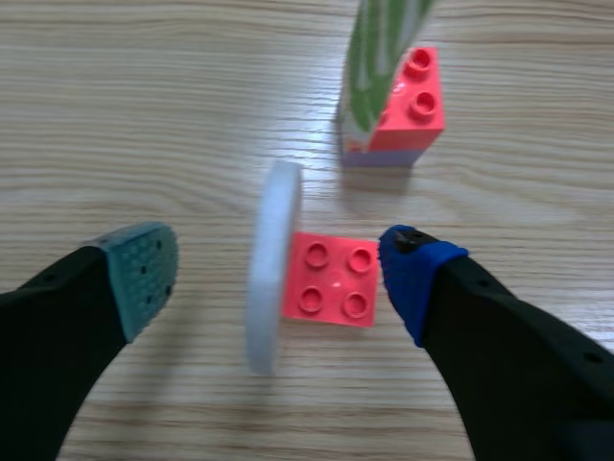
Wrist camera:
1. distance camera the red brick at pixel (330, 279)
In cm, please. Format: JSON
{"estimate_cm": 14.3}
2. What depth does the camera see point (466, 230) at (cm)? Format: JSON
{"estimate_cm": 16.9}
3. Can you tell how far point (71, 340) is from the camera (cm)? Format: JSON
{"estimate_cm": 8.8}
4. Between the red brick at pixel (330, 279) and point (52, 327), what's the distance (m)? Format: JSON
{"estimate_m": 0.089}
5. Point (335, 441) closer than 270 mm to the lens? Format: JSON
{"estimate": true}
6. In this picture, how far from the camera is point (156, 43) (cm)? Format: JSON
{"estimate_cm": 17.8}
